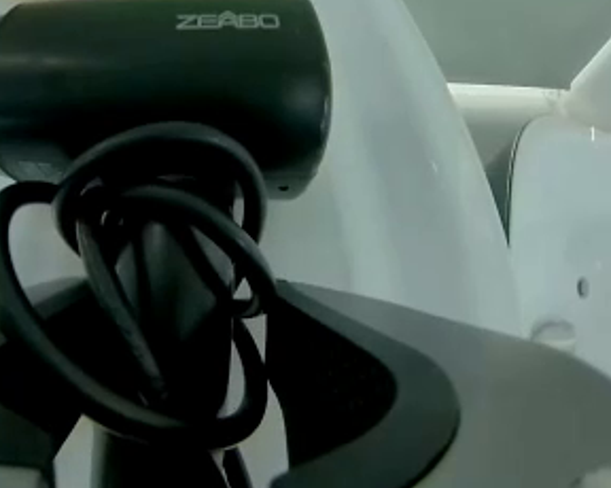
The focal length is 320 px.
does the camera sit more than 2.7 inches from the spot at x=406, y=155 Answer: Yes
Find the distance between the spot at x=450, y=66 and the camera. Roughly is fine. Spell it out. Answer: Twenty-three inches
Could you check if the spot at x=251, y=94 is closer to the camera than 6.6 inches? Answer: Yes
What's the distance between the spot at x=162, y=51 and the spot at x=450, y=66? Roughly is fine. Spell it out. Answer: Twenty-seven inches
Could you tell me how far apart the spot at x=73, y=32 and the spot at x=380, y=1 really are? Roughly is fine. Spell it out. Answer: Eight inches
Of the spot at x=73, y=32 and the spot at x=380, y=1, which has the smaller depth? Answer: The spot at x=73, y=32
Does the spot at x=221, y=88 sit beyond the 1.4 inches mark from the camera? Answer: Yes
